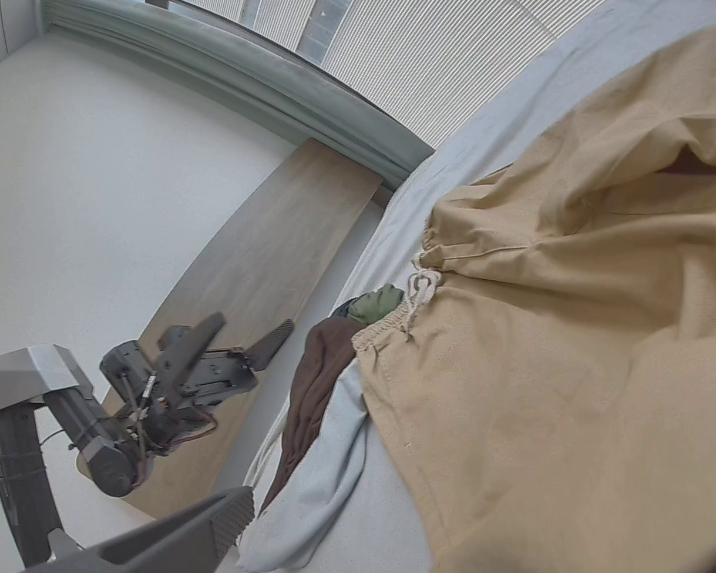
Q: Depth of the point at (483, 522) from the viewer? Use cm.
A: 13.1 cm
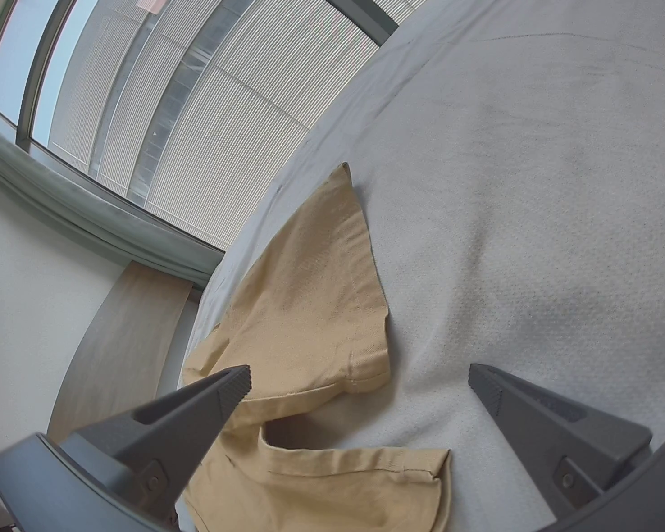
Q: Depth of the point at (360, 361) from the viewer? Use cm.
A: 11.2 cm
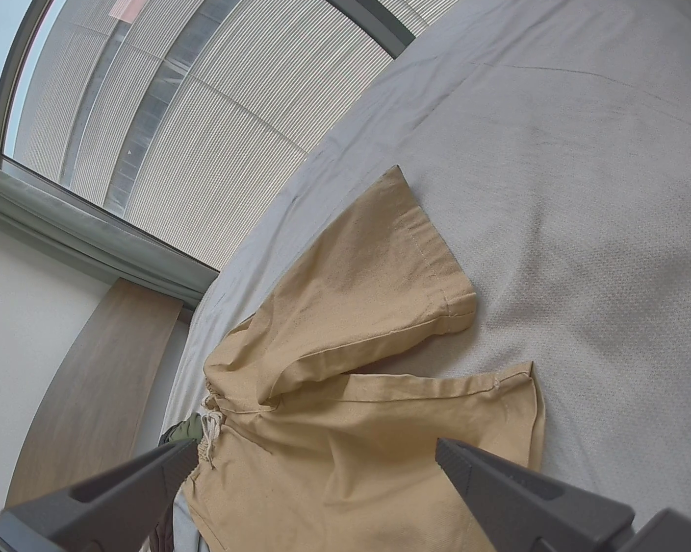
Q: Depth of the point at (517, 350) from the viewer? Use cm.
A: 12.8 cm
